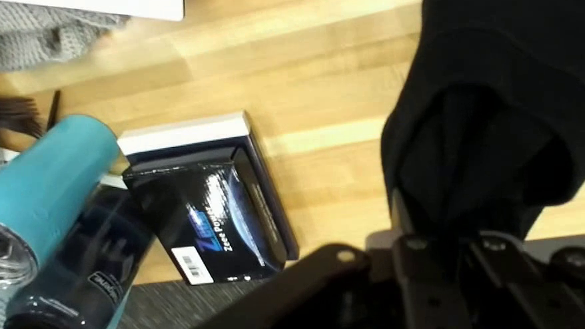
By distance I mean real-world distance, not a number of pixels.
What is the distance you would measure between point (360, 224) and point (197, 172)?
206 millimetres

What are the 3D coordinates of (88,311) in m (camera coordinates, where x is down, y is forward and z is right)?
(0.138, 0.479, -0.190)

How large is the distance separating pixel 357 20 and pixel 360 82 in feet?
0.202

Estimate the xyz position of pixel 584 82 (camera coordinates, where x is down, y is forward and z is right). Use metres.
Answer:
(-0.028, 0.159, 0.100)

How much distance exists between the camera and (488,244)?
12.7 centimetres

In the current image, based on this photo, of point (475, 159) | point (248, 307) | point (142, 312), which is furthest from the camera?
point (142, 312)

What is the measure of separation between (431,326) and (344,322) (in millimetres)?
34

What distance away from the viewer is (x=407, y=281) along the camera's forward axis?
0.103m

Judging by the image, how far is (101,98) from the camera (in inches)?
21.50

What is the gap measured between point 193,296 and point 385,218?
72.95 inches

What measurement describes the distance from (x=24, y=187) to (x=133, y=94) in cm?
13.9

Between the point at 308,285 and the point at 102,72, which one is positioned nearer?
the point at 308,285

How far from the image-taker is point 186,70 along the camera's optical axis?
509 mm

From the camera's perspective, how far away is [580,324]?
0.284 ft

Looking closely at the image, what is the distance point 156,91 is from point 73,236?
170 millimetres

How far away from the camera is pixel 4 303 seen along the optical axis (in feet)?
1.684

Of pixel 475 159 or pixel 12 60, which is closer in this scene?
pixel 475 159

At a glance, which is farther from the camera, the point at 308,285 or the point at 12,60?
the point at 12,60

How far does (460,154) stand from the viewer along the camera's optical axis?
159mm

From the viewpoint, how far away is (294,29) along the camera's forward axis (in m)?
0.462

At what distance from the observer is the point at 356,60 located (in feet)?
1.535

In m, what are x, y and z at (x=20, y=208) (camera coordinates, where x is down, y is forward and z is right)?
(0.039, 0.451, -0.235)

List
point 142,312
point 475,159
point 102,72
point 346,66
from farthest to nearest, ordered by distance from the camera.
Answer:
point 142,312 → point 102,72 → point 346,66 → point 475,159
